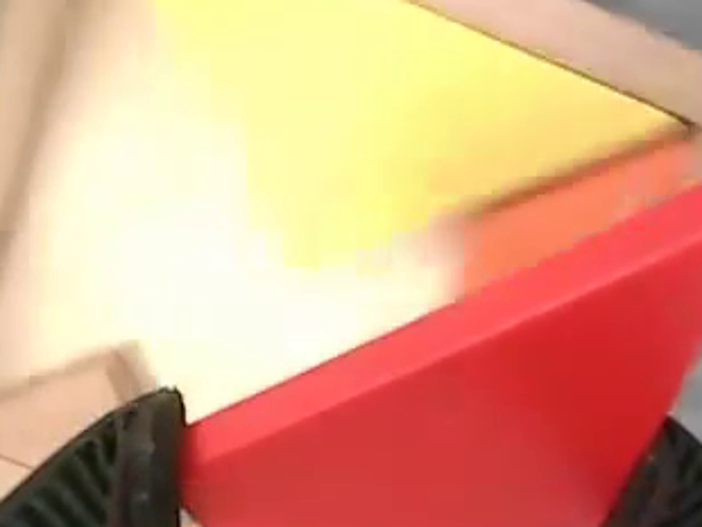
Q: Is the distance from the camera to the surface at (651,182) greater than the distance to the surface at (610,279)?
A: Yes.
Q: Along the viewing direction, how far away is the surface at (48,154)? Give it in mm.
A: I'd say 179 millimeters.
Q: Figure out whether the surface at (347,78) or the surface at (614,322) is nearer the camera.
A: the surface at (614,322)
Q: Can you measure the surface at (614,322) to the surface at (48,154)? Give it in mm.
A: Around 111 millimeters, point to point.
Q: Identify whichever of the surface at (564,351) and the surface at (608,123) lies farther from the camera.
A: The surface at (608,123), by depth.
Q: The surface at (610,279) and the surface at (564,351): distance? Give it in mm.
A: Roughly 10 millimeters in a straight line.
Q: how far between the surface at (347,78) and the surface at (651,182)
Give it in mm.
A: ~53 millimeters
